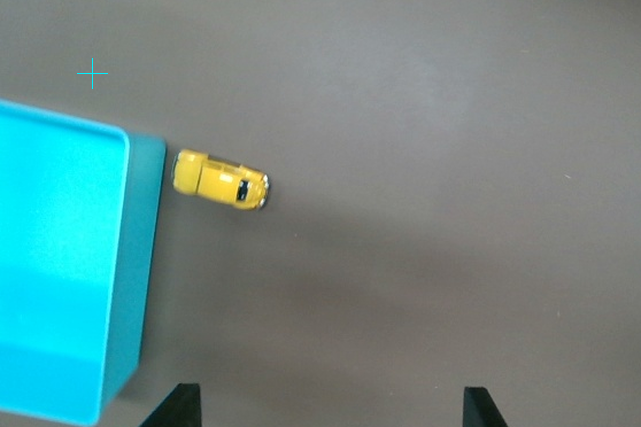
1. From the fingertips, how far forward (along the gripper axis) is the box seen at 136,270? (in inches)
12.8
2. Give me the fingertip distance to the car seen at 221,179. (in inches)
14.0
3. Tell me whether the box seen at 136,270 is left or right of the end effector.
left
